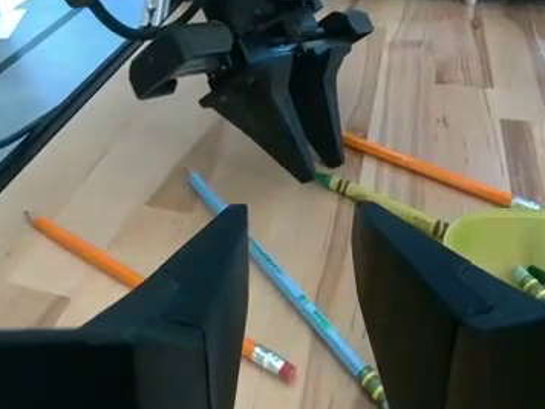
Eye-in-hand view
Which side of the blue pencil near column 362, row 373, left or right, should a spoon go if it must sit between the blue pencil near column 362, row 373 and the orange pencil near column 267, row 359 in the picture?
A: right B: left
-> B
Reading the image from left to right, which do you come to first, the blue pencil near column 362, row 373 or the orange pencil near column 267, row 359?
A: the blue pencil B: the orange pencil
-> B
